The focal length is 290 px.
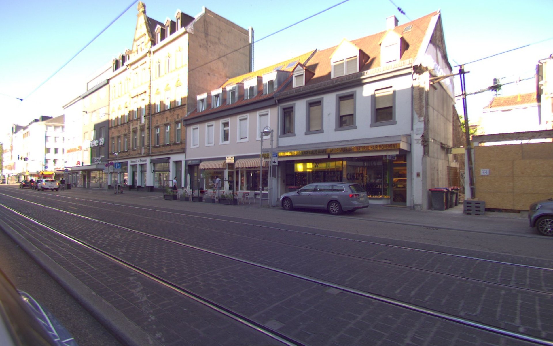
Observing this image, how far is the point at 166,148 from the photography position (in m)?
31.6

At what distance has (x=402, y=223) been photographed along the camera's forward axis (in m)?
10.9

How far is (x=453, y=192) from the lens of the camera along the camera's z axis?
1555 centimetres

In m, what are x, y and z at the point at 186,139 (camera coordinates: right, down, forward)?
(-8.73, -3.21, 29.14)

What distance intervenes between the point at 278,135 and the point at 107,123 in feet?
112

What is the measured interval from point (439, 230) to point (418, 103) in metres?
7.78

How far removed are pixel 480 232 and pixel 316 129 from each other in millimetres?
11354

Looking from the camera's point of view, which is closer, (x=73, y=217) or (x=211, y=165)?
(x=73, y=217)

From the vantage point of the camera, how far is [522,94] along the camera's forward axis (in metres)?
27.4

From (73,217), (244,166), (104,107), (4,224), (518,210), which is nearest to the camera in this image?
(4,224)

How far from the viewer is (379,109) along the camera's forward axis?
16.3 m

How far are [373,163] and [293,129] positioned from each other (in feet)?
20.8

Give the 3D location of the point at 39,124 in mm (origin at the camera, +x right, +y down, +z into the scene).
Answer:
(-63280, -12566, 78248)

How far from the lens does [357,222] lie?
11328 millimetres

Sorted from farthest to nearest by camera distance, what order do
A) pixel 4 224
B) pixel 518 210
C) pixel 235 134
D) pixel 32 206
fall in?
pixel 235 134, pixel 32 206, pixel 518 210, pixel 4 224

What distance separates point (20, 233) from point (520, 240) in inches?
533

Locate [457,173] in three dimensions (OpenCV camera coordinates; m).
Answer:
(12.85, 0.11, 19.98)

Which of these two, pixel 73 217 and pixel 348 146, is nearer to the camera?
pixel 73 217

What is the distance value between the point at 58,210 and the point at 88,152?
136 feet

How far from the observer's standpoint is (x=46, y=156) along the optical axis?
78.8 meters

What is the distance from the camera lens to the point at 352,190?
1302 cm

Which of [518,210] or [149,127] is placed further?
[149,127]

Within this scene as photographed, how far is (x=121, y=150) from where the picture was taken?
131ft
